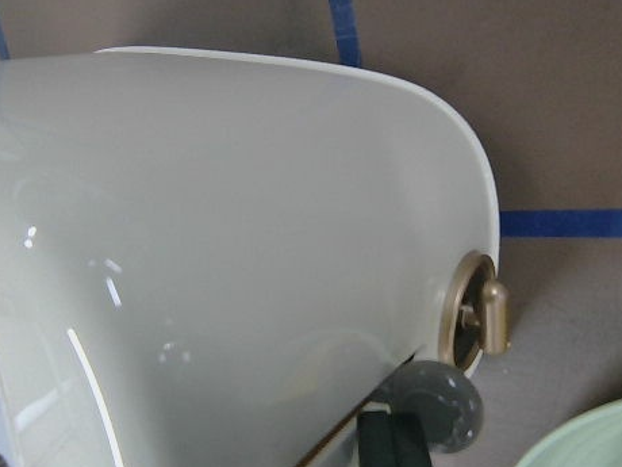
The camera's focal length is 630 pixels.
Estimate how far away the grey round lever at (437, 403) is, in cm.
15.6
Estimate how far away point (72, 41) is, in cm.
33.3
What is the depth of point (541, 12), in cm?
19.8
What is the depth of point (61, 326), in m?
0.106
